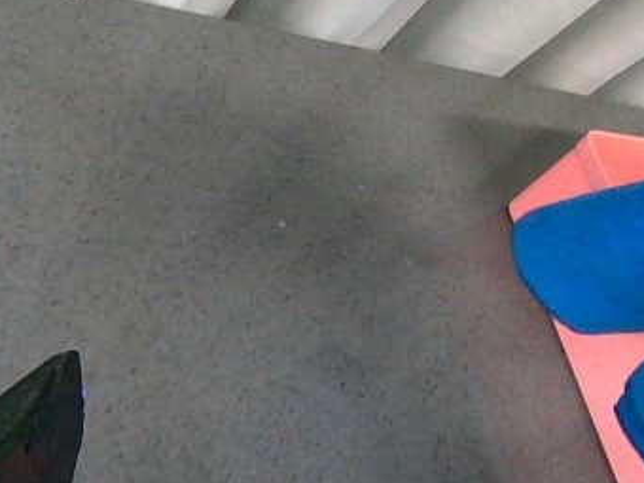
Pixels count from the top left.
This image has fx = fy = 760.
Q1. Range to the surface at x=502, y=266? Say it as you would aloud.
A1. Sixty-two centimetres.

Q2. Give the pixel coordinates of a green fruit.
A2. Green fruit not visible.

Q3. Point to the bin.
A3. x=601, y=377

